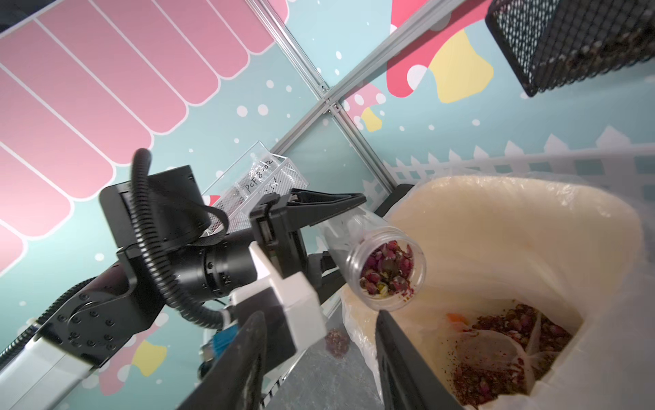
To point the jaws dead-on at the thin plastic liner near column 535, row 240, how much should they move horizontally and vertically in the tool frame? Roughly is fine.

Right: 24 cm; down: 6 cm.

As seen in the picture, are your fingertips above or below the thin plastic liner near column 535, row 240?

Below.

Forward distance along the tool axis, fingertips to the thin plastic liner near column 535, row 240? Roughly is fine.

Roughly 15 cm.

